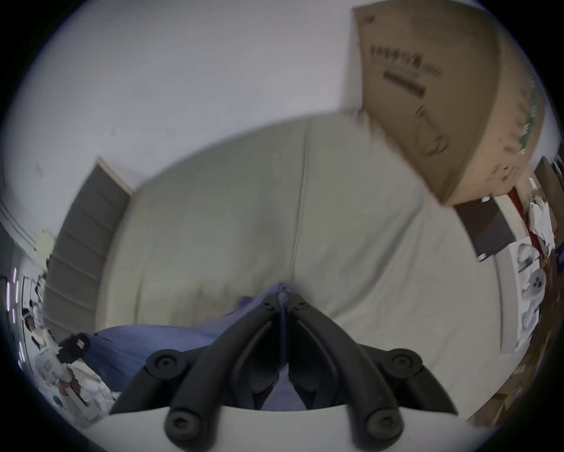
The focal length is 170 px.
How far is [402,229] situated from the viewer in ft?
1.02

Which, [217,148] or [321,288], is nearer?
[321,288]

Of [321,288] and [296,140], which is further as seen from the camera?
[296,140]

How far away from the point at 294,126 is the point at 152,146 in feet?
2.48

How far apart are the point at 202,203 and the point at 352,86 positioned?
0.79 metres

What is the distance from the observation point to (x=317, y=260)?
1.086 ft

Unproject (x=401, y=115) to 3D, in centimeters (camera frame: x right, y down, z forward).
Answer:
(37.3, -34.5, 35.7)

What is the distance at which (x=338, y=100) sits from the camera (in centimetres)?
58.4

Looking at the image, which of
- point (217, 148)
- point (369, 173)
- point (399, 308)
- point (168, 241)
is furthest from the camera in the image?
point (217, 148)

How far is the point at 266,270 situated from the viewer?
0.35 m

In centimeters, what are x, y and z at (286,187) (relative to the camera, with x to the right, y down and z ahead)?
(1.2, -10.5, 45.1)

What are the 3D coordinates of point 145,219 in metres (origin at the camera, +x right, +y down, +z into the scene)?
(-0.623, -0.029, 0.598)

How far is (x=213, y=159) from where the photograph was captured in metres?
0.65

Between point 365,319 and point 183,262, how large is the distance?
0.47m

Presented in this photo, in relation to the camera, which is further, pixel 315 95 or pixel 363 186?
pixel 315 95

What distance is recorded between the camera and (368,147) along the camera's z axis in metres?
0.47

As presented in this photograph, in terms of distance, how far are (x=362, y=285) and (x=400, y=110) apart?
52.2cm

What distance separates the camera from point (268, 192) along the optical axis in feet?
1.51

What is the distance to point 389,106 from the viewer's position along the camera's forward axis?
0.40 m

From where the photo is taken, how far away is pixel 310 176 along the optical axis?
0.45 meters

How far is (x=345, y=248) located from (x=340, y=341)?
29.1 cm

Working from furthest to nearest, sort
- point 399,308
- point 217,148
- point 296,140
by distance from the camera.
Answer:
point 217,148 → point 296,140 → point 399,308

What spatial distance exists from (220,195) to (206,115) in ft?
1.43
